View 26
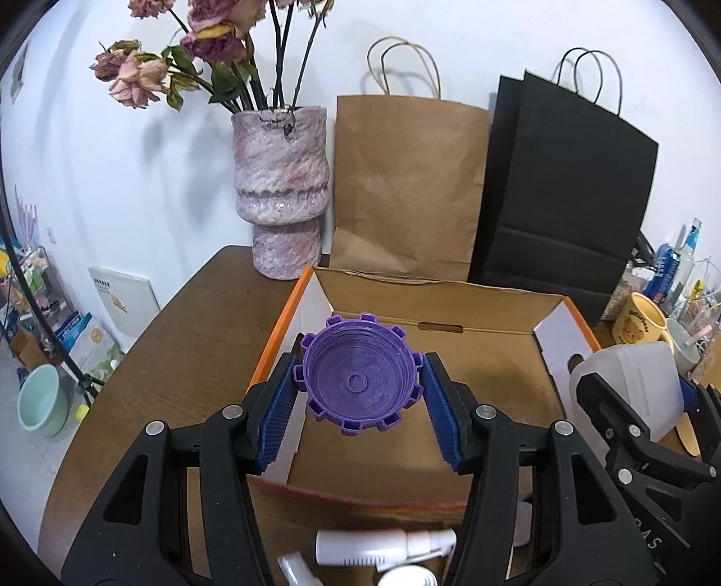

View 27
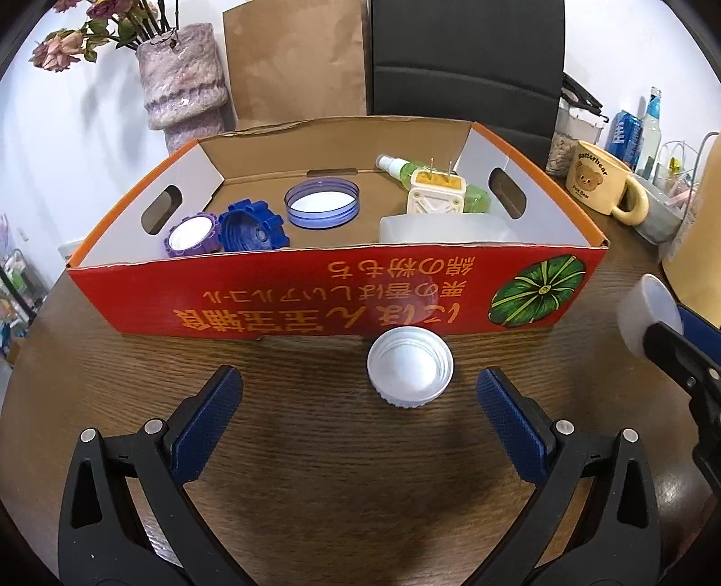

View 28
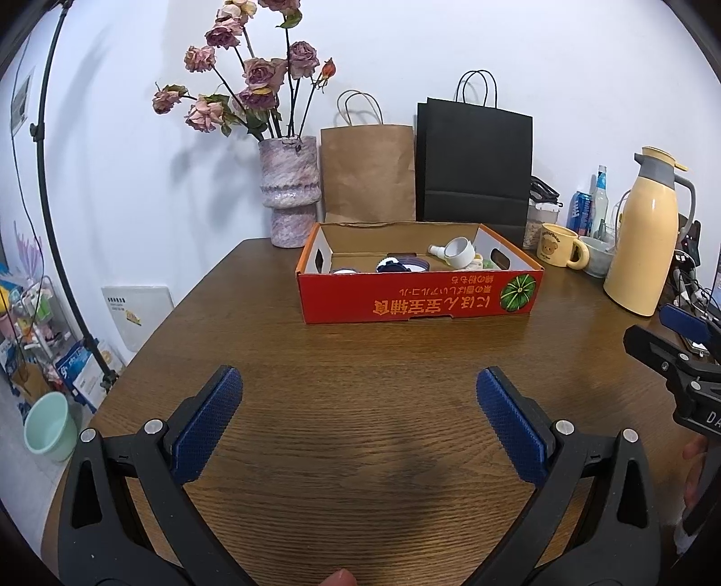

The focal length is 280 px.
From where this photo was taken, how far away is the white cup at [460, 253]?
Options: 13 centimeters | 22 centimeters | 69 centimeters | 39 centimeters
39 centimeters
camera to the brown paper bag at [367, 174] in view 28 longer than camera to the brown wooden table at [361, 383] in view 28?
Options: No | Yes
Yes
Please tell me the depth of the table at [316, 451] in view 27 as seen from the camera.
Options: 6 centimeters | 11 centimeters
11 centimeters
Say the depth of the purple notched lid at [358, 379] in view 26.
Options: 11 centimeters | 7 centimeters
11 centimeters
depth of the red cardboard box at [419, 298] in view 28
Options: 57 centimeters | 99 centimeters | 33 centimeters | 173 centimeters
33 centimeters
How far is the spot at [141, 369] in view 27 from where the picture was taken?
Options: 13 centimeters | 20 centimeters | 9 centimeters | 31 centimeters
13 centimeters
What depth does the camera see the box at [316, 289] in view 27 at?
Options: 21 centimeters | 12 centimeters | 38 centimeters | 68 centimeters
12 centimeters
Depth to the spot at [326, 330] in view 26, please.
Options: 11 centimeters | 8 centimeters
11 centimeters
